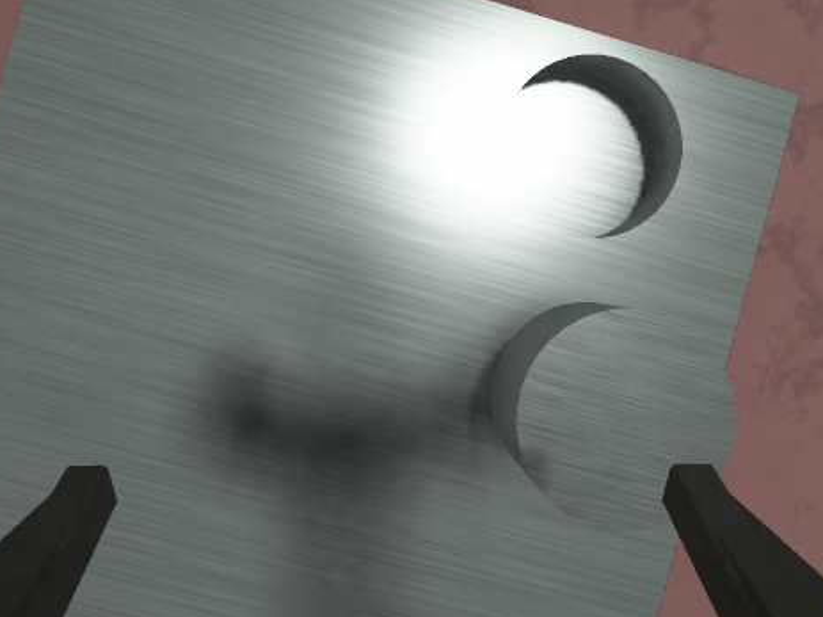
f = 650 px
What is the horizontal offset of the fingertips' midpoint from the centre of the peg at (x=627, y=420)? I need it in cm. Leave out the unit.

5.8

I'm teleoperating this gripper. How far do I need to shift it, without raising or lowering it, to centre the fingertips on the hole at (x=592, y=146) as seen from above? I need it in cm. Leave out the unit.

9.0

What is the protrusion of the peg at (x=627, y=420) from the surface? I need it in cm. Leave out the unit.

2.7

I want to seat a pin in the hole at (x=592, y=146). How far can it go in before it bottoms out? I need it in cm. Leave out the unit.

1.7

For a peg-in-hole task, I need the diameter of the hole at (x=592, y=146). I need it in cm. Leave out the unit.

5.1

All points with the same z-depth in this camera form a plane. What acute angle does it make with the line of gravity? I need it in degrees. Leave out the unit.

84

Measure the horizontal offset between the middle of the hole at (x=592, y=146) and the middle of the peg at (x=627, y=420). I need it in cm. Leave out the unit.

6.8

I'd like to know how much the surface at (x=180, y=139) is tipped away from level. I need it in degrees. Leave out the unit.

0

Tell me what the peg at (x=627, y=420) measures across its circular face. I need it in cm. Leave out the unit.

5.2

